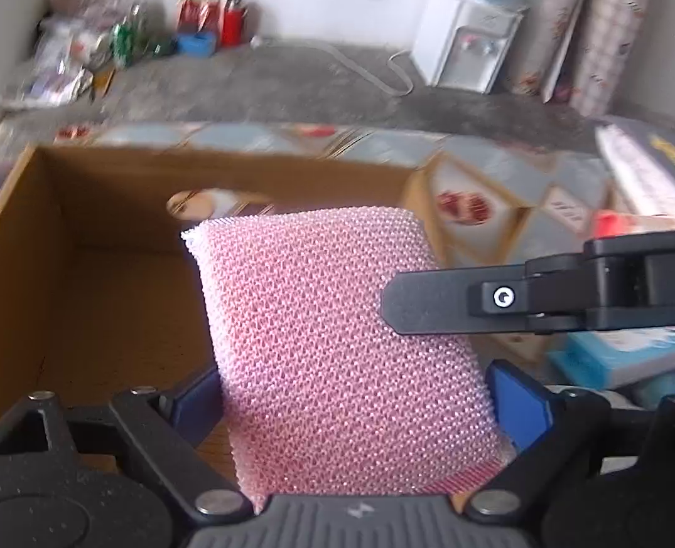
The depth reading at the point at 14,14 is 1.04 meters.
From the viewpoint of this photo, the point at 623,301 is 0.09 meters away.
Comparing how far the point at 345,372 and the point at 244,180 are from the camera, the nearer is the point at 345,372.
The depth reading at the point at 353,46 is 1.65 meters.
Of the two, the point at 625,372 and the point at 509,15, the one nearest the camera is the point at 625,372.
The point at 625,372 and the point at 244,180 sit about 0.33 meters from each other.
